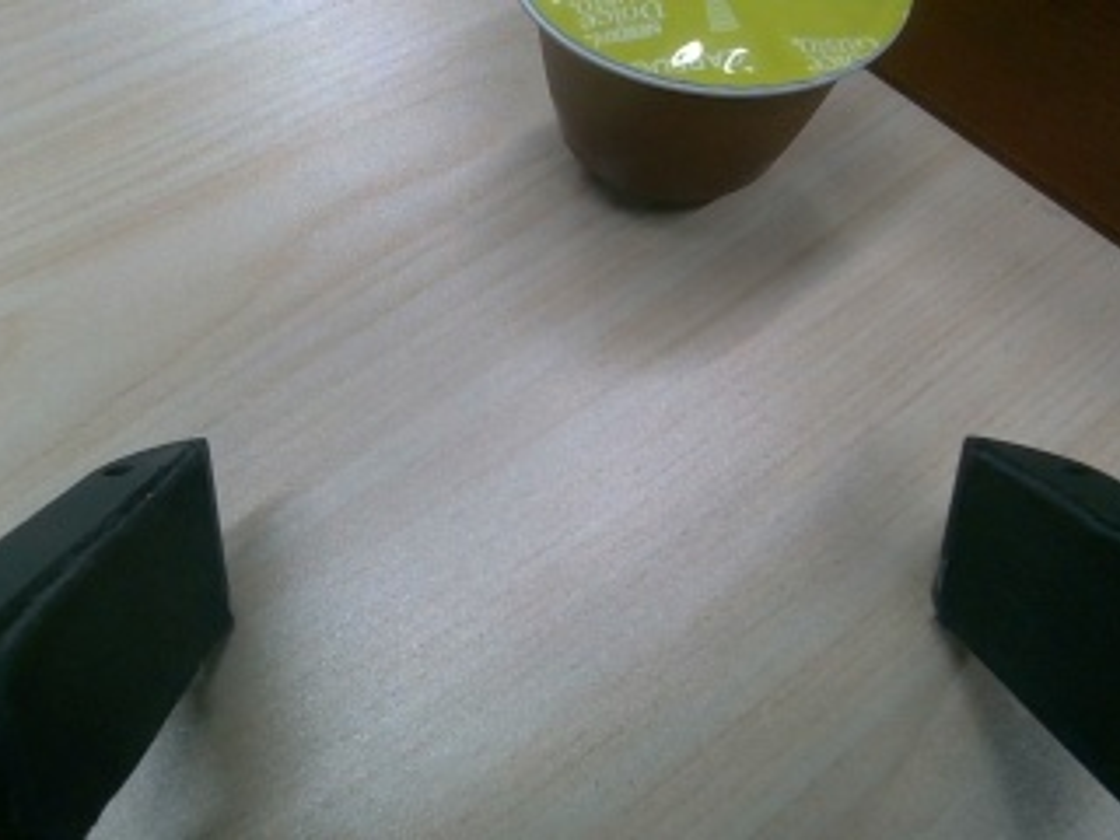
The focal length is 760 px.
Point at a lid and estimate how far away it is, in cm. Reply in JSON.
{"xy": [729, 47], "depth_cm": 9.4}
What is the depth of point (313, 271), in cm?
12.6
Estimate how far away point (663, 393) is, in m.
0.117
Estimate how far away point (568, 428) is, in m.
0.115
